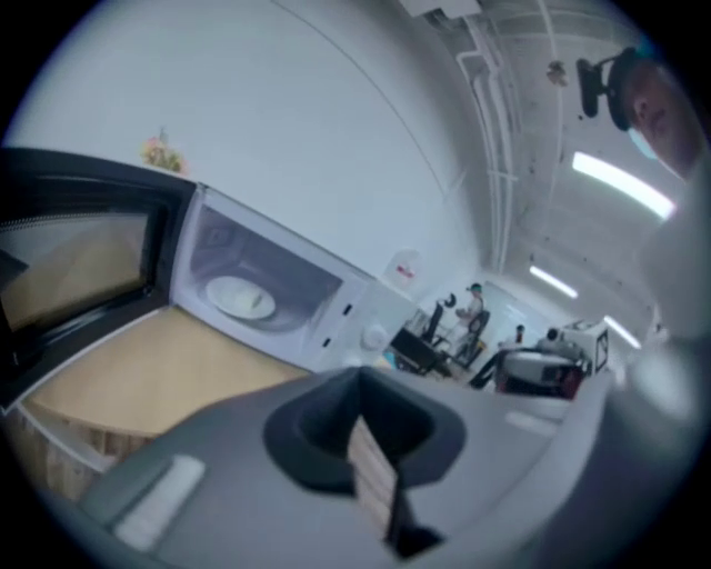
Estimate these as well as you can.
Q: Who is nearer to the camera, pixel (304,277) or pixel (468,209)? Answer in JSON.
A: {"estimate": "pixel (304,277)"}
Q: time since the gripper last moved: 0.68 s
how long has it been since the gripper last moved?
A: it's been 0.68 s since the gripper last moved.
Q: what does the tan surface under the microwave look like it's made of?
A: it looks like wood or a wood-look board.
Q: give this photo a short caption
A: gripper's view of an open microwave
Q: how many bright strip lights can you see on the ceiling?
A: there are three strip lights.
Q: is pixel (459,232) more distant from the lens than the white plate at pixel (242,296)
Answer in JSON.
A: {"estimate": true}
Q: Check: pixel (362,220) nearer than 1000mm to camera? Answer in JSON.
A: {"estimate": false}
